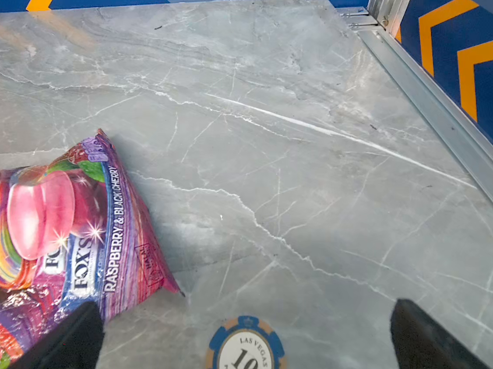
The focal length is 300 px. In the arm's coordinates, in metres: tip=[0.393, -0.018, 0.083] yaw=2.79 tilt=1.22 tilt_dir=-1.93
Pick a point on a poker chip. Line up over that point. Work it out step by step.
Poker chip: pixel (244, 356)
Where the gripper would land: (240, 361)
Error right in the picture ≈ 0.002 m
Error up in the picture ≈ 0.002 m
Picture right, in the arm's axes = (cos(yaw), sin(yaw)) = (cos(2.79), sin(2.79)) = (-0.939, 0.344)
Picture up, in the arm's axes = (-sin(yaw), cos(yaw)) = (-0.344, -0.939)
Move = error right · picture right + error up · picture up = 0.002 · (-0.939, 0.344) + 0.002 · (-0.344, -0.939) = (-0.003, -0.001) m
Target = tip + move = (0.393, -0.018) + (-0.003, -0.001) = (0.390, -0.019) m
Length of the move = √((-0.003)² + (-0.001)²) = 0.003 m
Lined up before the move (within 0.02 m)? 0.003 < 0.02, so yes
